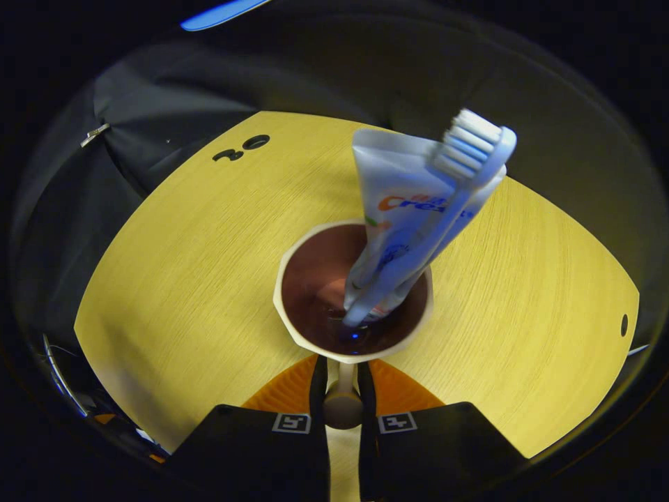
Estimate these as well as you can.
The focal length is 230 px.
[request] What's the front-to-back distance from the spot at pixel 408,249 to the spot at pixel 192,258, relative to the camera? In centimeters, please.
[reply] 17.9
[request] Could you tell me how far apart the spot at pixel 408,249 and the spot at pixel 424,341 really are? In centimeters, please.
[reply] 16.0
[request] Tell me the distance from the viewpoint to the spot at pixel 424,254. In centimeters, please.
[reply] 7.1
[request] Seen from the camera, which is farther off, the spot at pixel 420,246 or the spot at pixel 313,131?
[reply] spot at pixel 313,131
